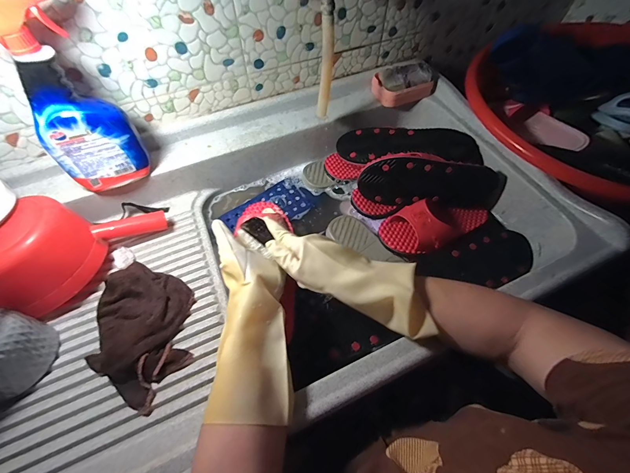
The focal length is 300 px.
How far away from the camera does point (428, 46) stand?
69.5cm

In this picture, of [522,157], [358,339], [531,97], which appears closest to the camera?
[358,339]

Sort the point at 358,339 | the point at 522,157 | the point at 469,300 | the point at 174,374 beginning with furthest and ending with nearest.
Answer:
the point at 522,157
the point at 358,339
the point at 174,374
the point at 469,300

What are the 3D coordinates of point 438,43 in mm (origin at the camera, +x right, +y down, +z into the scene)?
(290, -454, 701)

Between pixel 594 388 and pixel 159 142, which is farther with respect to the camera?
pixel 159 142

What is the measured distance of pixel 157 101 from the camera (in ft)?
1.767

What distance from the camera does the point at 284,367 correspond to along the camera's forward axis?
348mm

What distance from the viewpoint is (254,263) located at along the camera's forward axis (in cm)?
40.4

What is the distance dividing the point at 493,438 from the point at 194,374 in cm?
34.8

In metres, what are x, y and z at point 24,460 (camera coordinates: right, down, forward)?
(-0.335, 0.259, 0.345)

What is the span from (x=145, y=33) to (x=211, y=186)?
0.880 ft

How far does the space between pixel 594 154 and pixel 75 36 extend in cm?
87.5

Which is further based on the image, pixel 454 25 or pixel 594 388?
pixel 454 25

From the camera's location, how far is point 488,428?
279mm

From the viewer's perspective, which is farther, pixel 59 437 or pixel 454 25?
pixel 454 25

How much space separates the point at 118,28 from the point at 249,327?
0.469m

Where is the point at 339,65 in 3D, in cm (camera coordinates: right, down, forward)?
(5.3, -36.5, 63.7)

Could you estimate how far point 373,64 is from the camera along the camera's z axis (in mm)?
669

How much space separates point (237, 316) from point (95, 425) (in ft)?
0.741

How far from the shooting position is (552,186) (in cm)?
51.8

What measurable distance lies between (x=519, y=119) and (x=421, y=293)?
537mm

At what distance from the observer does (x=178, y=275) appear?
49.2 cm

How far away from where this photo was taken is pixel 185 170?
0.575 m
